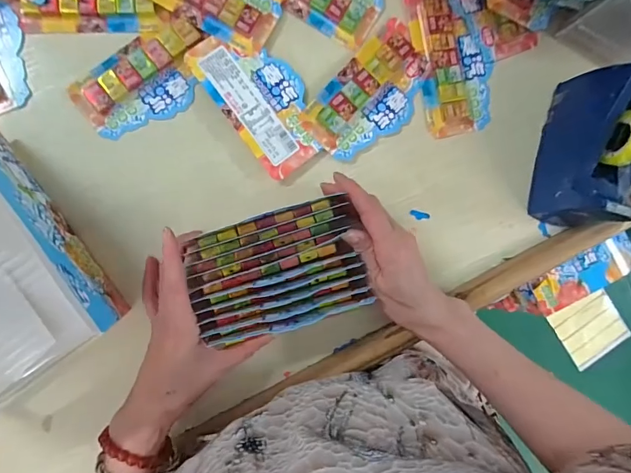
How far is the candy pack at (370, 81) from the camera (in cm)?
39.3
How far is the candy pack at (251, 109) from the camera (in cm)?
38.6
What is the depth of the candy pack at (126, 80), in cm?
38.3
